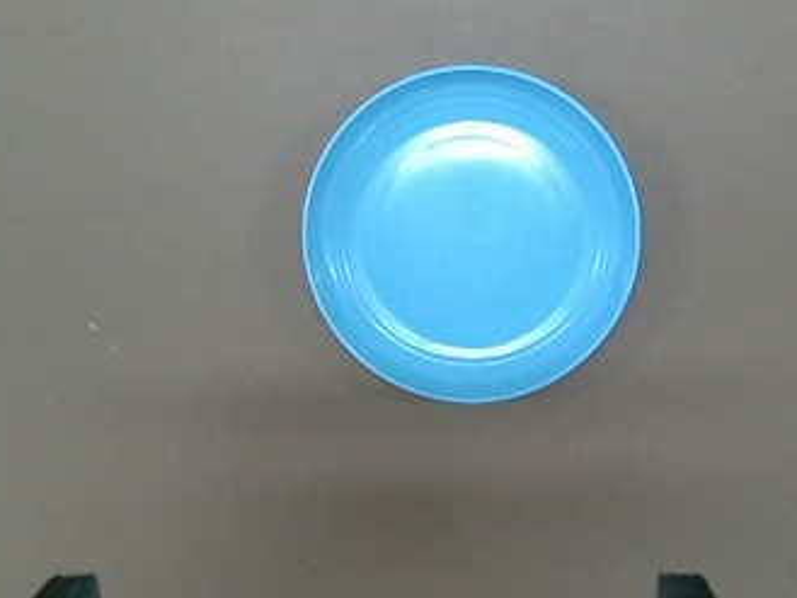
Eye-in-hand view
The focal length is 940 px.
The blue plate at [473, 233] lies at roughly 56.7 centimeters from the camera.
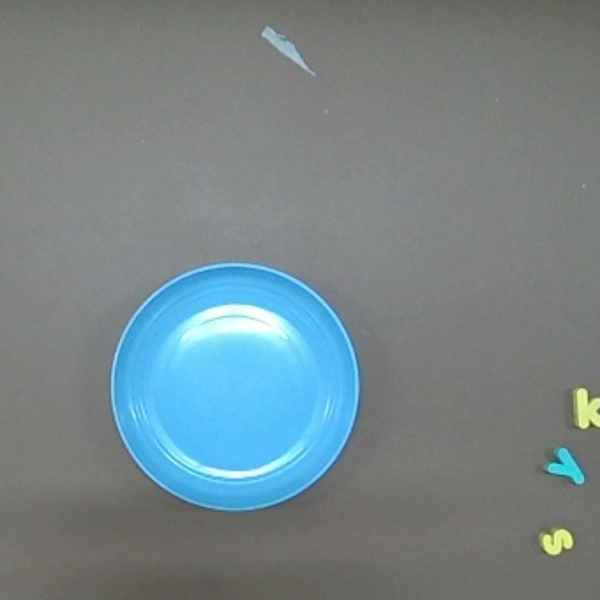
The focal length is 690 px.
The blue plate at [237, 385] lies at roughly 56.4 centimeters from the camera.
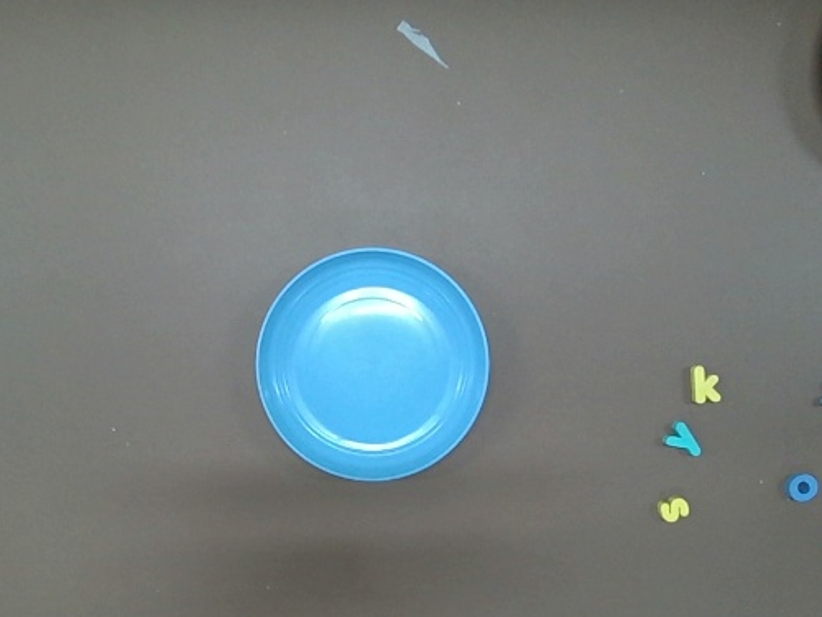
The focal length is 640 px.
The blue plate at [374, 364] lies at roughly 55.9 centimeters from the camera.
